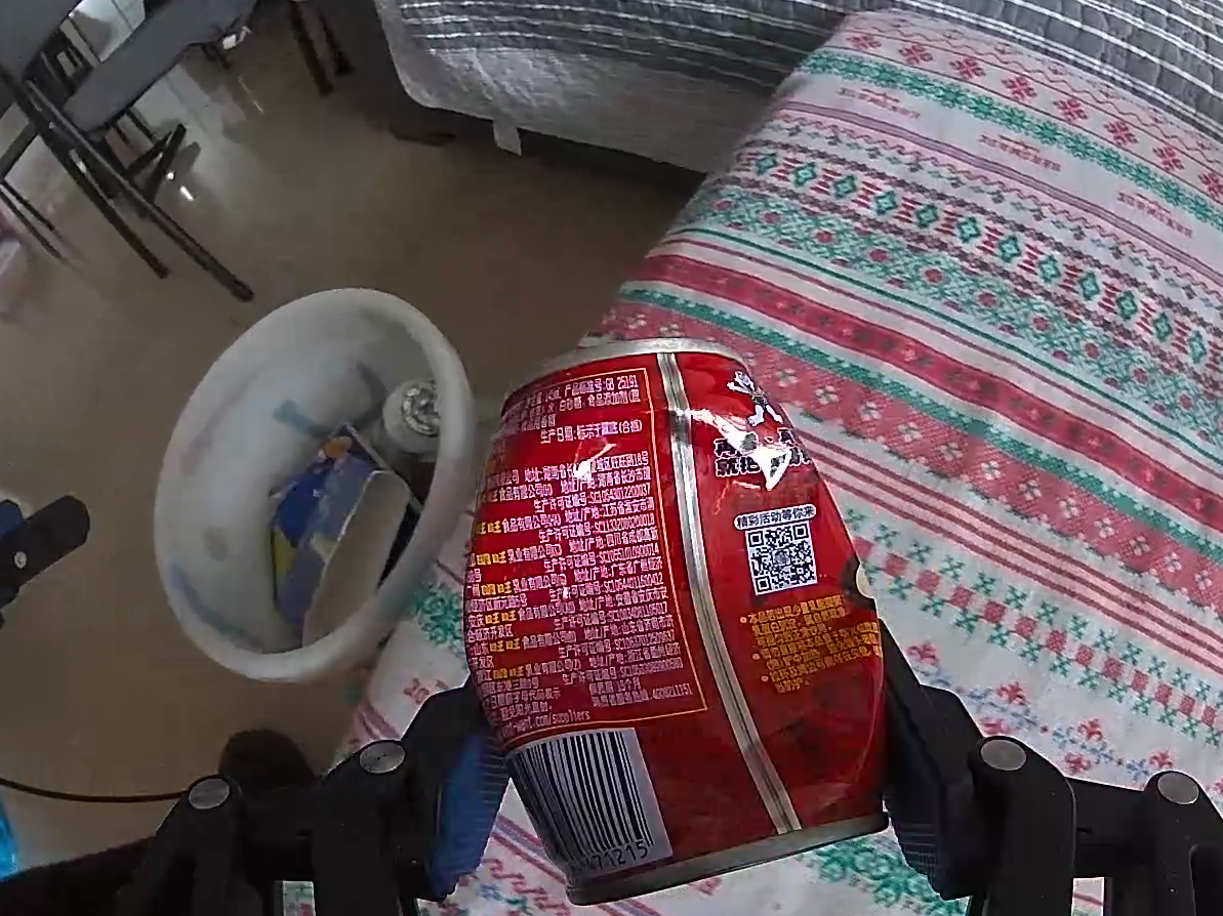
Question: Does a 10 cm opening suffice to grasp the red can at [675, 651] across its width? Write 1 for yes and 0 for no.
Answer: 1

